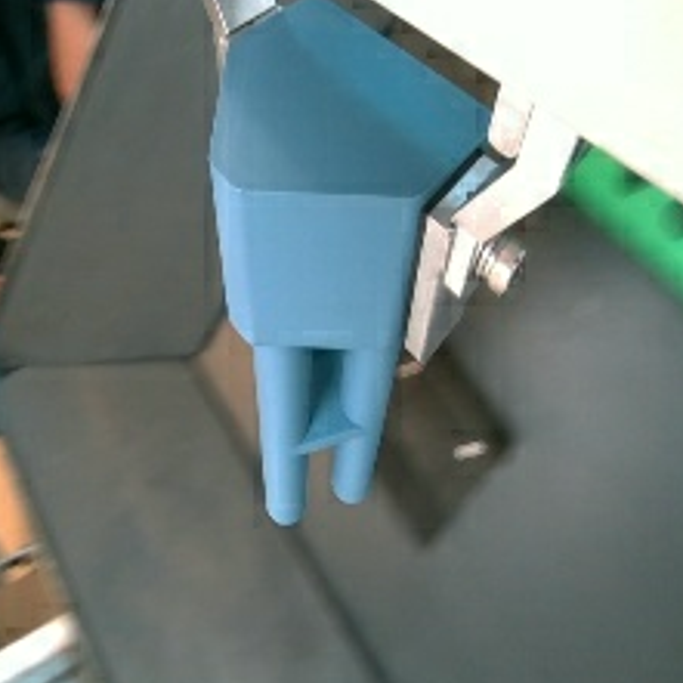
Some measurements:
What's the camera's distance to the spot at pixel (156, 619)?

Roughly 0.470 metres.

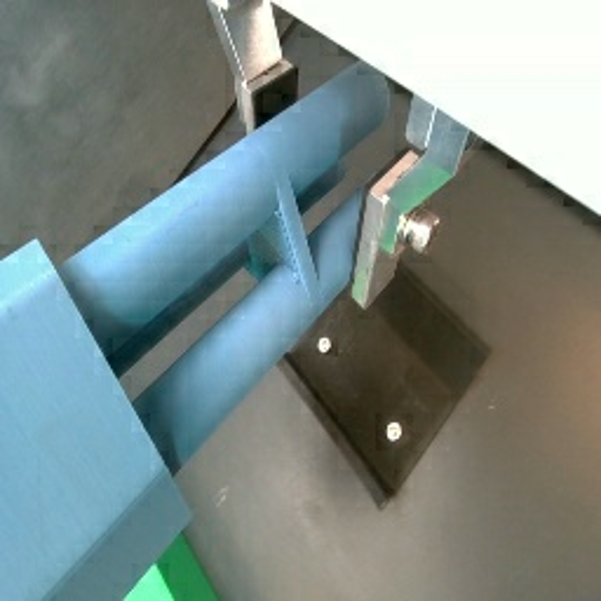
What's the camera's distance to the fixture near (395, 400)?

Roughly 0.285 metres.

